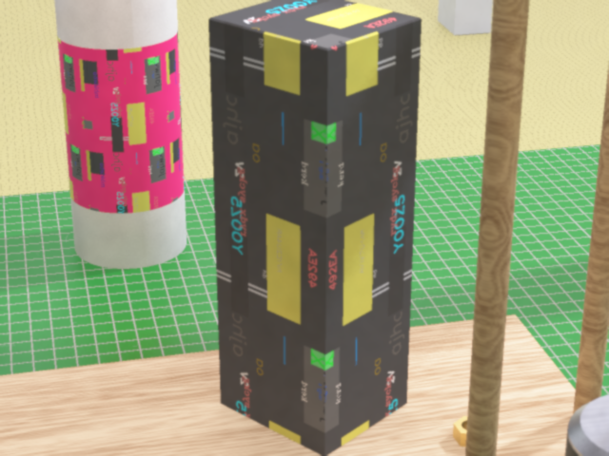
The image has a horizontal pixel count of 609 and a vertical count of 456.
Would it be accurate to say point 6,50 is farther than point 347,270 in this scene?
Yes

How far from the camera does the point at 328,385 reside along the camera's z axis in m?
0.648

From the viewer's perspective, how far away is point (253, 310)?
66.5 centimetres

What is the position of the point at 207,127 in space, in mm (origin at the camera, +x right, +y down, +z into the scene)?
(-217, -226, 2953)

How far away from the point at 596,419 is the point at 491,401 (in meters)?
0.099

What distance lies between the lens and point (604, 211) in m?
0.639

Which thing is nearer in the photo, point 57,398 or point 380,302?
point 380,302

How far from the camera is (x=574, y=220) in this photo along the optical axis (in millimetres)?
932

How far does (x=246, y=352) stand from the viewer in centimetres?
68.0

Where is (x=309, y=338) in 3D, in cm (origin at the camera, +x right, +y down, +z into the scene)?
(0.3, 5.4, 64.3)

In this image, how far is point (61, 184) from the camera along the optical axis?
8.710ft

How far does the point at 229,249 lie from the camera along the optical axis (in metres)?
0.663

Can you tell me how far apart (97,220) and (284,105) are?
284mm

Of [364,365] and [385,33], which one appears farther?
[364,365]

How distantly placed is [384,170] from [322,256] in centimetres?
5.3

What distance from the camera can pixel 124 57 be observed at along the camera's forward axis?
803mm

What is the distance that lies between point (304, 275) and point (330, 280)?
15mm
